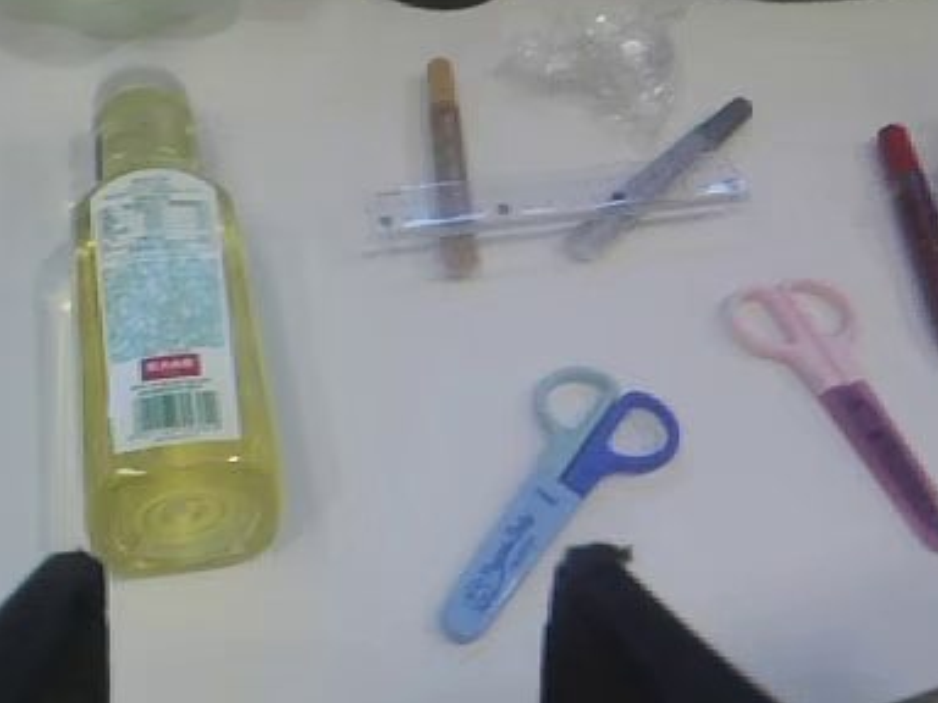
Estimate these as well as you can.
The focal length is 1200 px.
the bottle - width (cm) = 6
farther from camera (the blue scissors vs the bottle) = blue scissors
